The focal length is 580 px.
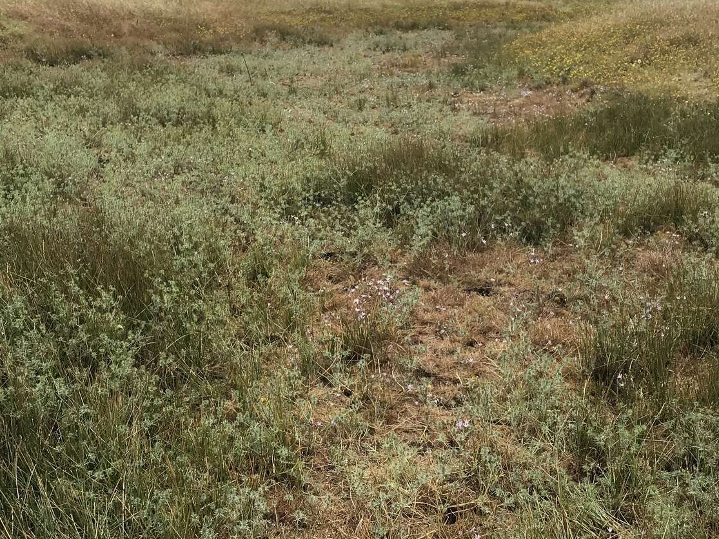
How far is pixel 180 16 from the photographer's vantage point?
21275 millimetres

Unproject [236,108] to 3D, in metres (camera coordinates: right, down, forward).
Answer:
(-1.99, -2.62, 9.07)

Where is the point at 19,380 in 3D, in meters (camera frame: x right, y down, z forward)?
(-1.68, 0.53, 2.89)

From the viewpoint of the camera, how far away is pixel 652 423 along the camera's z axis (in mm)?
3020

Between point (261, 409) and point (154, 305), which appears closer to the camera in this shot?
point (261, 409)

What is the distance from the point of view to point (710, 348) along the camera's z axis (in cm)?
358

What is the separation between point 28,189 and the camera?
535 centimetres

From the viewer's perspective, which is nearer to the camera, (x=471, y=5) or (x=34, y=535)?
(x=34, y=535)

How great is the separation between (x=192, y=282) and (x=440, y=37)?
704 inches

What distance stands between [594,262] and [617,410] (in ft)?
5.12

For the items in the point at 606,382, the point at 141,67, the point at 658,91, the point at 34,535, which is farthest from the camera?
the point at 141,67

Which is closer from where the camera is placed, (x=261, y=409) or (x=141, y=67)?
(x=261, y=409)

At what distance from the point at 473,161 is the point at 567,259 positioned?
2.15 metres

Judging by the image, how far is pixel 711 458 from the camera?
9.02 feet

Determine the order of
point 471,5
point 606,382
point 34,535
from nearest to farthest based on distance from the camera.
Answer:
1. point 34,535
2. point 606,382
3. point 471,5

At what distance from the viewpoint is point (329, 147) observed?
7.16 m

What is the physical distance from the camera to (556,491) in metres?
2.68

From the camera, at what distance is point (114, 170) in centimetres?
615

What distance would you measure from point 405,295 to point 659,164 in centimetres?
459

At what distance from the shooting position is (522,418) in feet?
10.1

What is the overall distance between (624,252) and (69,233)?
4.35 meters

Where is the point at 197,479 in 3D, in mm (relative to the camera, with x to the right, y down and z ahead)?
(-696, 878, 2579)

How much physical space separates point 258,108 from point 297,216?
463cm
